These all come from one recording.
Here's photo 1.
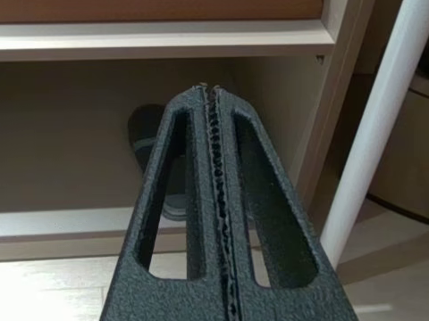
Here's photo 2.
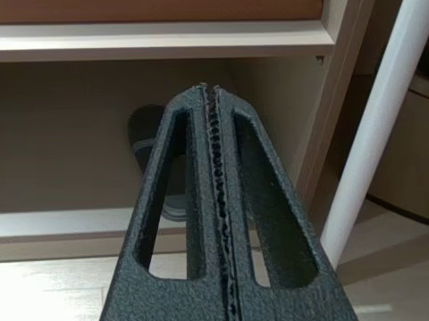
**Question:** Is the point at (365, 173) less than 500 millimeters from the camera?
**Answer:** No

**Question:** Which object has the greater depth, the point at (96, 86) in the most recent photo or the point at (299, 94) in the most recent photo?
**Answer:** The point at (96, 86) in the most recent photo

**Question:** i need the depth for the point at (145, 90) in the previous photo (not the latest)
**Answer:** About 1201 millimeters

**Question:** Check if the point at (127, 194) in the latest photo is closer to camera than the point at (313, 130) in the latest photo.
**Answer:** No

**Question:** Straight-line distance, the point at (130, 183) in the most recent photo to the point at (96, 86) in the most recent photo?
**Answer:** About 277 millimeters

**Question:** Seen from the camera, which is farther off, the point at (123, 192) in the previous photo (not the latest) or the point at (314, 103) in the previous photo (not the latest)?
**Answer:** The point at (123, 192) in the previous photo (not the latest)

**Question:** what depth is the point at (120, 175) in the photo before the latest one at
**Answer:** About 1031 millimeters

